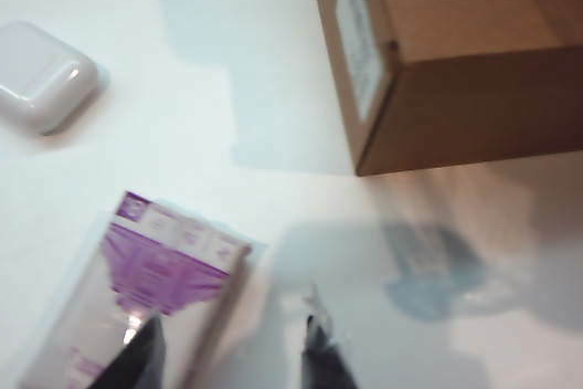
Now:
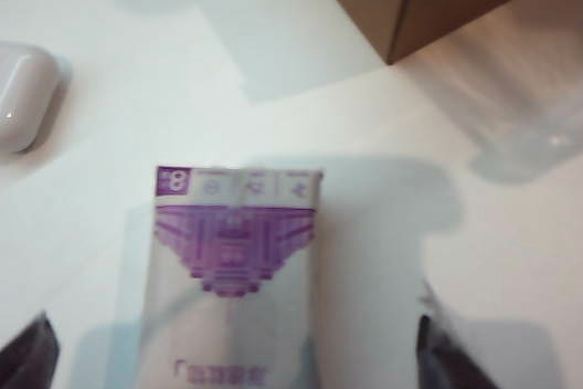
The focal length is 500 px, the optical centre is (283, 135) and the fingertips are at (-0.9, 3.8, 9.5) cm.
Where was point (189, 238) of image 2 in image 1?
[123, 258]
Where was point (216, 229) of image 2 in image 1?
[146, 259]
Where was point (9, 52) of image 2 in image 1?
[64, 53]
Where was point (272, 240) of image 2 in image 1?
[183, 285]
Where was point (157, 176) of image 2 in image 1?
[123, 198]
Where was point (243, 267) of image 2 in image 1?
[151, 298]
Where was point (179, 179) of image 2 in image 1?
[137, 208]
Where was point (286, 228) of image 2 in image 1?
[198, 280]
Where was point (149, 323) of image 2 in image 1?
[66, 312]
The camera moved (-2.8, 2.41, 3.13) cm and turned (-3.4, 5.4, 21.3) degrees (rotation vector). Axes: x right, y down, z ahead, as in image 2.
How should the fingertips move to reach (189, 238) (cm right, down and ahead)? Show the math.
Match in image 1: (123, 258)
Lens distortion: small
Without the rotation = (123, 258) rotated by (3.4, -5.4, -21.3) degrees = (125, 290)
Shift in x = 125 - 189 = -64 px
Pixels from centre = 125 - 283 = -158 px
Depth = (focal length · move right - pixels from centre · move ahead) / shift = (500 · (-2.8) - (-158) · 3.13) / (-64) = (-1400 - (-494.54)) / (-64) = -905.46 / (-64) = 14.1 cm
Right of the camera = (x - centre x) · depth / focal length = (189 - 283) · 14.1 / 500 = -2.7 cm
Down from the camera = (y - centre y) · depth / focal length = (238 - 135) · 14.1 / 500 = 2.9 cm
Offset = (right, down, depth) - fingertips = (-2.7, 2.9, 14.1) - (-0.9, 3.8, 9.5) = (-1.8, -0.9, 4.6) cm
Between the fingers? no
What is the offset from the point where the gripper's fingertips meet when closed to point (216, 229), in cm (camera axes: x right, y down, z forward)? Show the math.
Match in image 1: (146, 259)
Lens distortion: small
Without the rotation = (146, 259) rotated by (3.4, -5.4, -21.3) degrees = (148, 281)
Shift in x = 148 - 216 = -68 px
Pixels from centre = 148 - 283 = -135 px
Depth = (focal length · move right - pixels from centre · move ahead) / shift = (500 · (-2.8) - (-135) · 3.13) / (-68) = (-1400 - (-422.55)) / (-68) = -977.45 / (-68) = 14.4 cm
Right of the camera = (x - centre x) · depth / focal length = (216 - 283) · 14.4 / 500 = -1.9 cm
Down from the camera = (y - centre y) · depth / focal length = (229 - 135) · 14.4 / 500 = 2.7 cm
Offset = (right, down, depth) - fingertips = (-1.9, 2.7, 14.4) - (-0.9, 3.8, 9.5) = (-1.0, -1.1, 4.9) cm
Between the fingers? no
